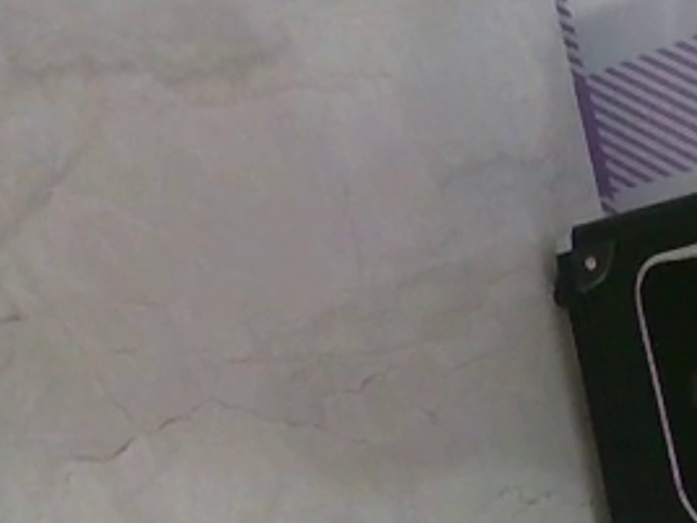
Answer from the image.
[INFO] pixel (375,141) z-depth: 483 millimeters.
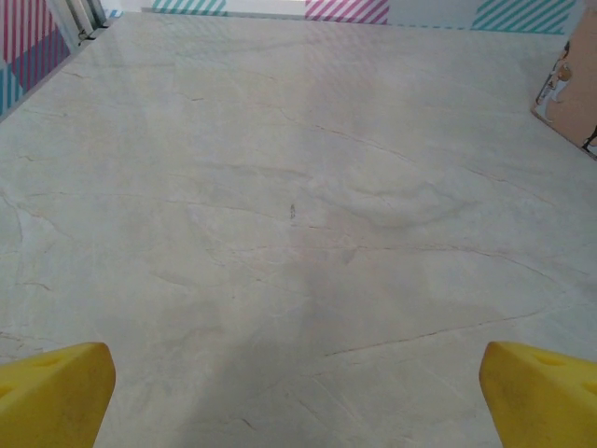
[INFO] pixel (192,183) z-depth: 221 millimeters.
